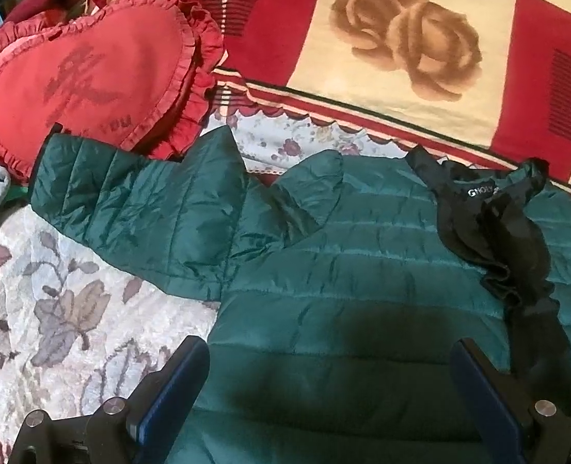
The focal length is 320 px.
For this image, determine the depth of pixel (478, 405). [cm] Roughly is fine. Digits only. 7
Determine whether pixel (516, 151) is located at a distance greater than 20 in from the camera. no
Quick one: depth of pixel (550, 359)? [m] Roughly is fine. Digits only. 0.14
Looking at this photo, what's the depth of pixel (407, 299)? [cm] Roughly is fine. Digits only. 21
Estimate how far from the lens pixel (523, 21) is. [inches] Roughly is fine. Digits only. 11
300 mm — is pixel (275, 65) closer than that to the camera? no
